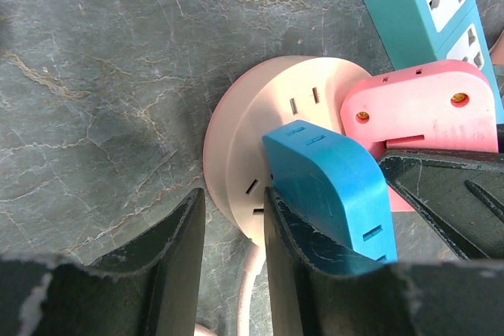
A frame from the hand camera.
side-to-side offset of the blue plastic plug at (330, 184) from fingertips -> Right: 29 mm
